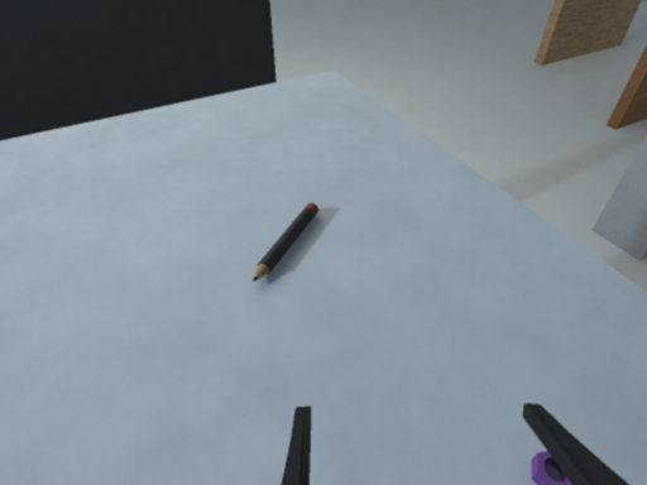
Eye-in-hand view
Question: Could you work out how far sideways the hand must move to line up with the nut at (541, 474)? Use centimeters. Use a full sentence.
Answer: The lateral move that lines the hand up with the nut at (541, 474) is 7.0 cm right.

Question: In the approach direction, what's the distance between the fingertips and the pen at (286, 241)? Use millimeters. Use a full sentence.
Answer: Counting only the direction the gripper points, the pen at (286, 241) is ahead of the jaw tips by 179 mm.

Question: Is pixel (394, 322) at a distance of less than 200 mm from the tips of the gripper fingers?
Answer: yep

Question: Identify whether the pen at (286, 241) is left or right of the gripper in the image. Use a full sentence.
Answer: The side of the gripper that the pen at (286, 241) is on is the left.

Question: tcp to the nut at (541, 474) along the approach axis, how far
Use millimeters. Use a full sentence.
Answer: The approach-axis offset between the TCP and the nut at (541, 474) is 46 mm.

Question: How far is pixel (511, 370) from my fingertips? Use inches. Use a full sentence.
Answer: The separation between the fingertips and pixel (511, 370) measures 5.3 in.

